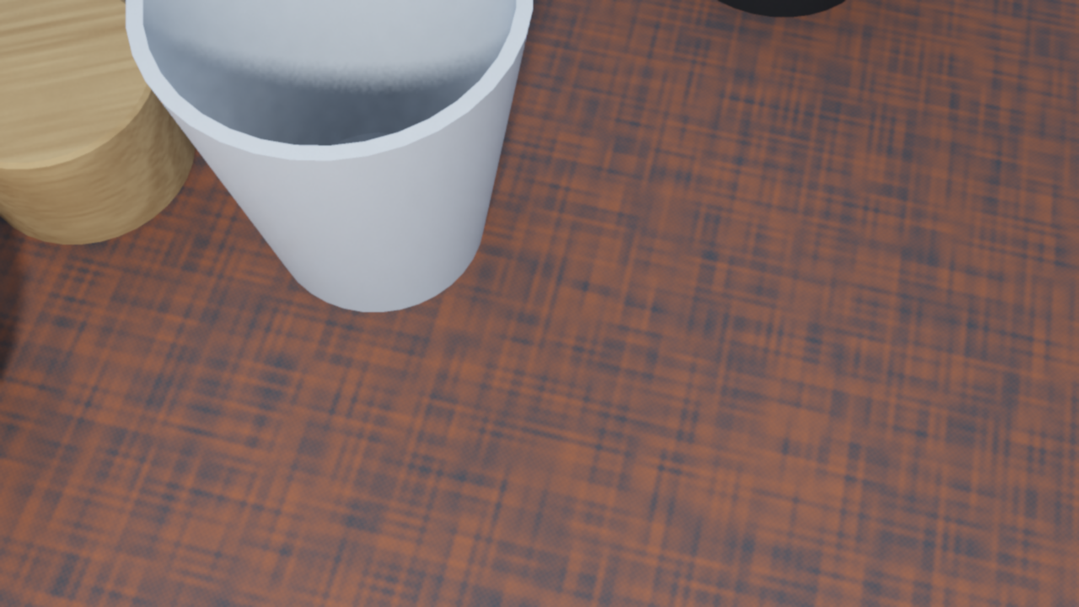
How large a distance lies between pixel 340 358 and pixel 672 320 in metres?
0.079

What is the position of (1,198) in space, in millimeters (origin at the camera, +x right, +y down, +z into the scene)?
(-124, -24, 257)

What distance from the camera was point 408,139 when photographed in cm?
19.1

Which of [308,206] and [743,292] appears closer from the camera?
[308,206]

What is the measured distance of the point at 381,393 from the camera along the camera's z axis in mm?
258

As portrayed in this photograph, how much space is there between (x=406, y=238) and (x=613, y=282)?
0.207 ft

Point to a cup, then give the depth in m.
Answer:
(339, 91), 0.271 m

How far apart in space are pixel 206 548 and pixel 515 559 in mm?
67

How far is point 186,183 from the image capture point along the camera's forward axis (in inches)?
11.11

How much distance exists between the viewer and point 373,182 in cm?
20.0

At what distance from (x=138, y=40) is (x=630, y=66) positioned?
140mm

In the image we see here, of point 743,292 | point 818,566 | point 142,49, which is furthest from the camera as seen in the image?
point 743,292

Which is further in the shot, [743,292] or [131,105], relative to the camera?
[743,292]

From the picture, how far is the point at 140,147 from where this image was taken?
257 millimetres

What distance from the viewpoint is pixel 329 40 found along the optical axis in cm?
25.7

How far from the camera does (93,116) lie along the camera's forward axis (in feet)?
0.814

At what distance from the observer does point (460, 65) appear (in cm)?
25.3

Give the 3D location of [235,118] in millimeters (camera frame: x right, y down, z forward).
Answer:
(-67, -41, 246)
